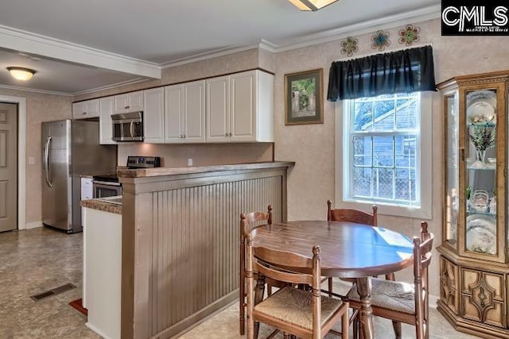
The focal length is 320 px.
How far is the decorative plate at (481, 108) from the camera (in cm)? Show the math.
Opposite edges: (488, 90), (488, 121)
True size ≈ 23.6 cm
Size in the image = 121 - 90 = 31 px
Depth = focal length · true size / size in the image = 320 · 23.6 / 31 = 243.6 cm
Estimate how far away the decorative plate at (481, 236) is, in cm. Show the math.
Opposite edges: (481, 214), (481, 253)
True size ≈ 28.8 cm
Size in the image = 253 - 214 = 39 px
Depth = focal length · true size / size in the image = 320 · 28.8 / 39 = 236.3 cm
